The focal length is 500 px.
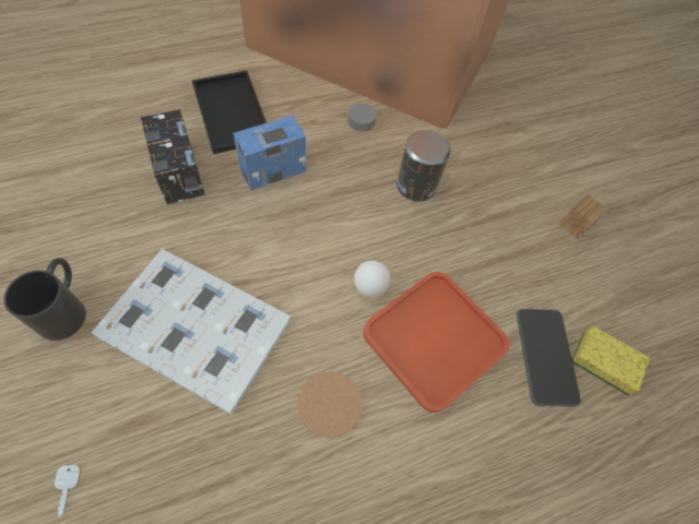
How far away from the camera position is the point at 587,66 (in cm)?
110.3

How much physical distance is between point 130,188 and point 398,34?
0.534m

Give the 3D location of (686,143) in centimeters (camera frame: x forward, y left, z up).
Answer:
(100.9, -68.5, 24.1)

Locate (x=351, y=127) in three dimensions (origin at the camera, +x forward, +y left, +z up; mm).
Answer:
(962, -3, 261)

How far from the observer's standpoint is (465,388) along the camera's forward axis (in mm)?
720

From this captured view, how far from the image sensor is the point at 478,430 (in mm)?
704

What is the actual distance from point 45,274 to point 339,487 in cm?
49.4

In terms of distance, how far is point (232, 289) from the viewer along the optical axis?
76.6 centimetres

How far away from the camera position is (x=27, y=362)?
70.4cm

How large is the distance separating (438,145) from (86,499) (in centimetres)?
70.9

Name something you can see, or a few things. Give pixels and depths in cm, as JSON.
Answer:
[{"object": "block", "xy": [582, 216], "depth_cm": 83.6}, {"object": "box", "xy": [172, 156], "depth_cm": 79.8}, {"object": "book", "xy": [193, 329], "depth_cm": 73.1}, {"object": "key", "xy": [66, 483], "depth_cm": 63.2}]

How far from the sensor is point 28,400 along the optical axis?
680 millimetres

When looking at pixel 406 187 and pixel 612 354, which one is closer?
pixel 612 354

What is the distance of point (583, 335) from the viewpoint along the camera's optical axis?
77.7cm

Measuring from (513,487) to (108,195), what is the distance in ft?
2.558

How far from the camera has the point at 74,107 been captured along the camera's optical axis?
0.937 m

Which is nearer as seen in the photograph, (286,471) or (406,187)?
(286,471)

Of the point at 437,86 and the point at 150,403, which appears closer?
the point at 150,403
